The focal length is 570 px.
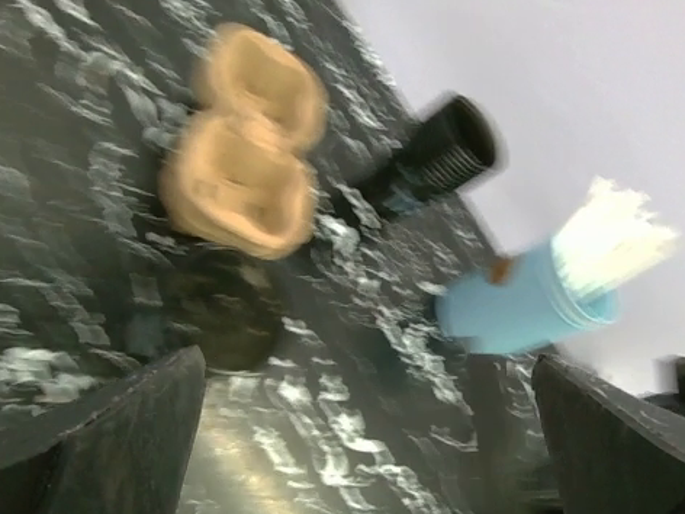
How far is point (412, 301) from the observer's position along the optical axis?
622mm

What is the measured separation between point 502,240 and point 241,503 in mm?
537

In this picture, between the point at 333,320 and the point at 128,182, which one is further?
the point at 333,320

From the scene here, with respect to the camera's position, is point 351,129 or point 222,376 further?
point 351,129

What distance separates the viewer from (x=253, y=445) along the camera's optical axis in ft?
1.422

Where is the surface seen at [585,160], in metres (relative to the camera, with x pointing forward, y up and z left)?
(0.737, 0.128, -0.322)

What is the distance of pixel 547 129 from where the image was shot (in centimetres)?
74.8

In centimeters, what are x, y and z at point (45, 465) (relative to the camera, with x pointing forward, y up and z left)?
(7.8, -2.9, 4.1)

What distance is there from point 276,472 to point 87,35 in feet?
1.293

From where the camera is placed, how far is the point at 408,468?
20.47 inches

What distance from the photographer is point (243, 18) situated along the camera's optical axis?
640 mm

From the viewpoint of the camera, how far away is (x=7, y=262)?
383 mm

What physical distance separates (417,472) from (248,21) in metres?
0.509

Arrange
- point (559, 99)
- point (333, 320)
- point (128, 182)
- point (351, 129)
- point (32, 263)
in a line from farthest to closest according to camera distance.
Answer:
point (559, 99), point (351, 129), point (333, 320), point (128, 182), point (32, 263)

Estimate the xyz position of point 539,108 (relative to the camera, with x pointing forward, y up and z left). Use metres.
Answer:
(0.744, 0.196, -0.260)

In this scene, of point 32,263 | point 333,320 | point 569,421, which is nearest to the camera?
point 569,421

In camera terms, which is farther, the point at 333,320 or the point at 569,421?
the point at 333,320

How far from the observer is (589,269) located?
59.3cm

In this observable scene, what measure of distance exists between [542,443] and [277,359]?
38.0cm

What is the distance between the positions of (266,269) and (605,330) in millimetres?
560

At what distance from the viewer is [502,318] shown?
59.9 centimetres

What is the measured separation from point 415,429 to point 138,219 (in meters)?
0.318

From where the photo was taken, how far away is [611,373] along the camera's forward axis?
33.01 inches
